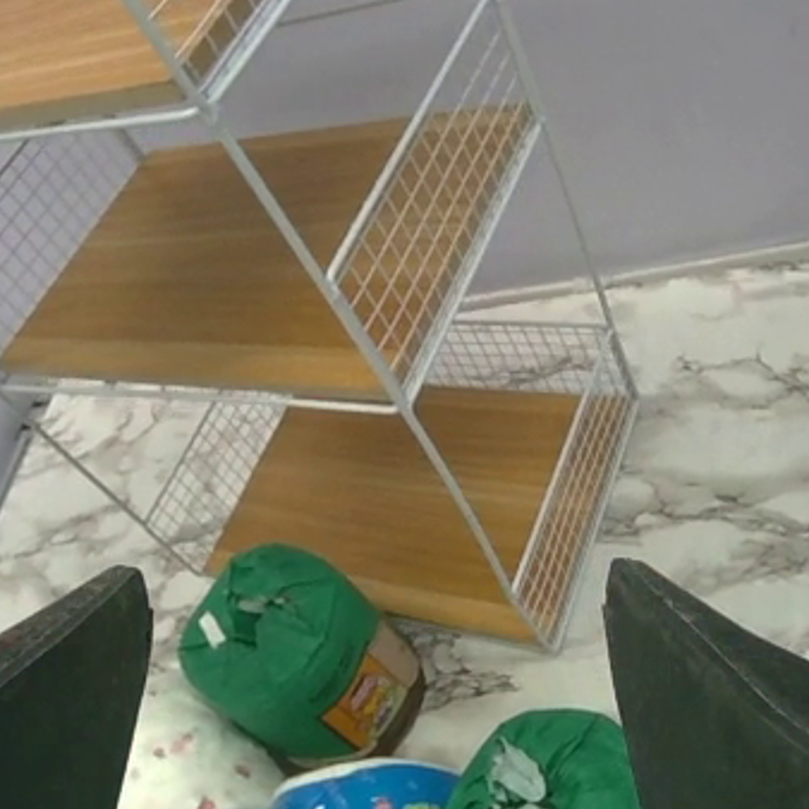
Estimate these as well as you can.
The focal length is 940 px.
Prompt: If the image were cropped to keep only x < width / 2, would the top tier be cut out?
1) no
2) yes
Response: 1

Prompt: A scan reads the image's pixels row by row starting from the top. Which does it reach first, the top tier or the green-wrapped paper towel roll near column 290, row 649?
1) the green-wrapped paper towel roll
2) the top tier
Response: 2

Prompt: If the green-wrapped paper towel roll and the top tier were packed into a tray keeping their left-to-right order from the photo, which end would the green-wrapped paper towel roll go in, right or left?
1) left
2) right
Response: 2

